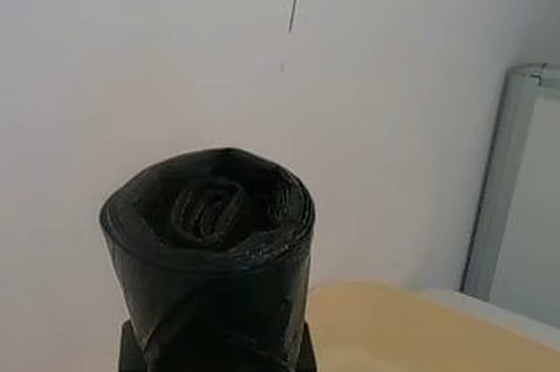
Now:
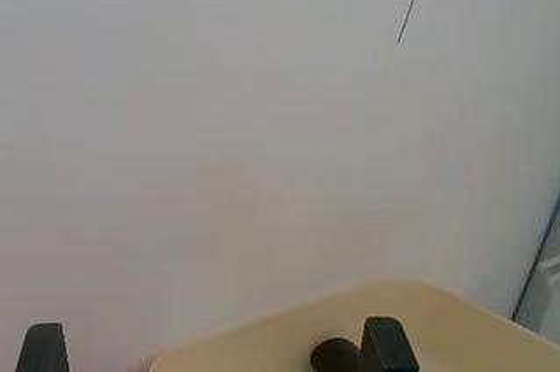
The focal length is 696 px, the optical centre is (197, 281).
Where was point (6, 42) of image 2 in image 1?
out of view
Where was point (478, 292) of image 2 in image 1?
[423, 272]
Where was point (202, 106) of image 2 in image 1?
[68, 158]
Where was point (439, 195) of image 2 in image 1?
[365, 186]
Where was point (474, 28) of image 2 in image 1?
[372, 1]
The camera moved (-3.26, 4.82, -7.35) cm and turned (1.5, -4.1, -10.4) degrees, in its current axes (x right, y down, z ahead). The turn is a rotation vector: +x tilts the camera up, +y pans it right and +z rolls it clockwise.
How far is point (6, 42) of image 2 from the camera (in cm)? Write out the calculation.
Same point in image 1: out of view, so can't triangulate
Depth by eye ≈ 34.4 cm
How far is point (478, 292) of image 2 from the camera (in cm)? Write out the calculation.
Same point in image 1: (423, 272)
Lens distortion: small
Corrected for the turn = (423, 272) rotated by (-1.5, 4.1, 10.4) degrees = (476, 337)
Disparity in y = 337 - 292 = 45 px
Pixels from centre = 337 - 281 = 56 px
Depth = (focal length * move down - pixels from centre * move ahead) / disparity = (696 * 4.82 - 56 * (-7.35)) / 45 = (3354.72 - (-411.6)) / 45 = 3766.32 / 45 = 83.7 cm
